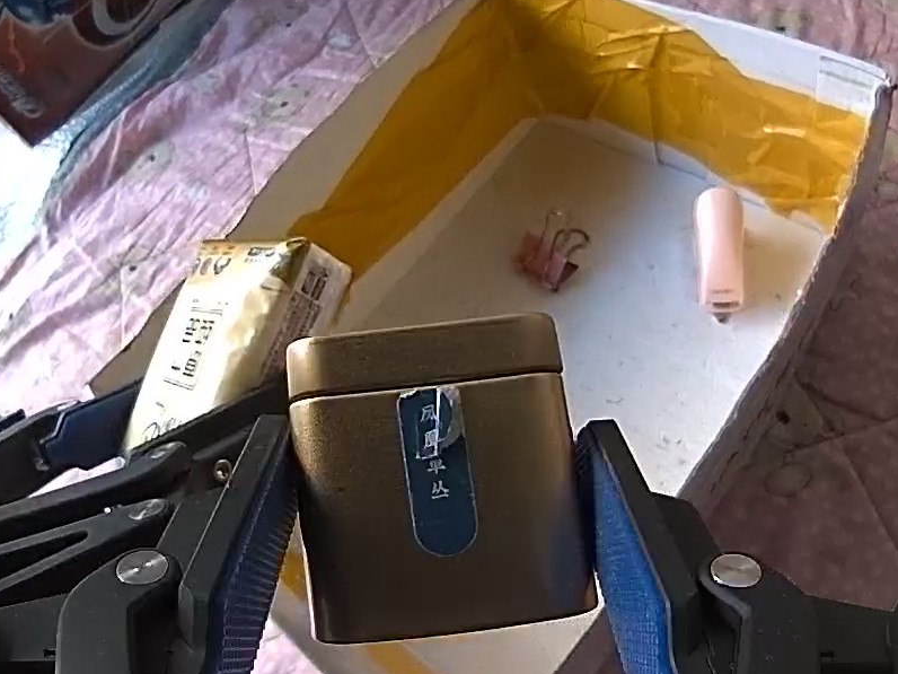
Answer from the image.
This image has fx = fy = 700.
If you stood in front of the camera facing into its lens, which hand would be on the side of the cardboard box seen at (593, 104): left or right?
left

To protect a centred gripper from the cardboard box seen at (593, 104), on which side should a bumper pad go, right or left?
right

